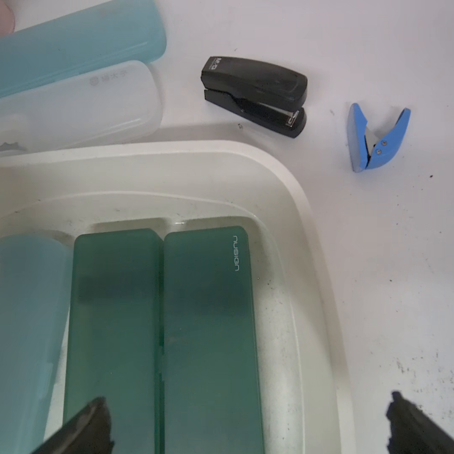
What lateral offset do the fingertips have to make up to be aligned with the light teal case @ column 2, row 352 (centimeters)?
Approximately 19.6 cm to the left.
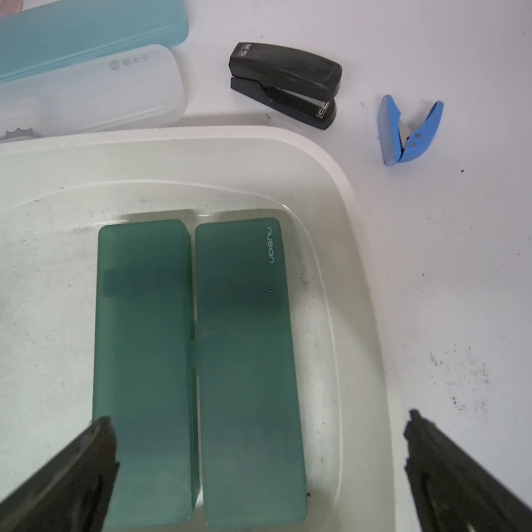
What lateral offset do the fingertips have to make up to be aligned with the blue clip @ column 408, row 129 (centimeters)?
Approximately 13.4 cm to the right.
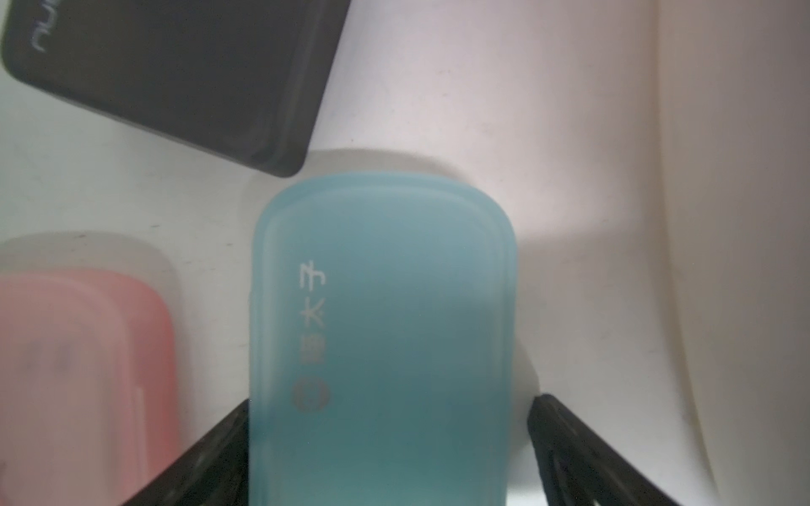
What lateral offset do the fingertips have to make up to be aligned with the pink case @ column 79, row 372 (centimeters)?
Approximately 9.6 cm to the left.
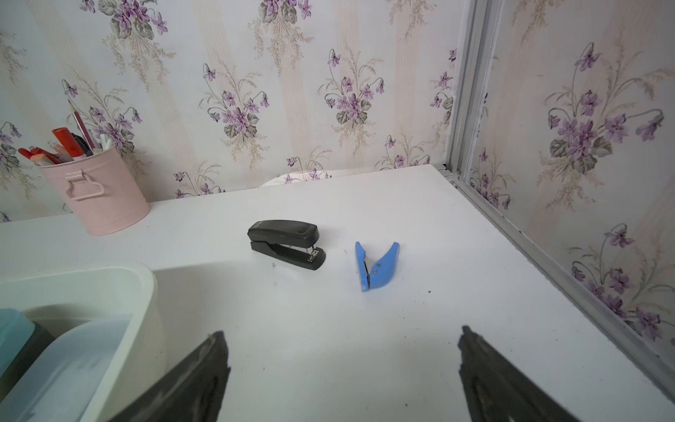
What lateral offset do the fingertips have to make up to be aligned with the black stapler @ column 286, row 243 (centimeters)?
Approximately 6.4 cm to the left.
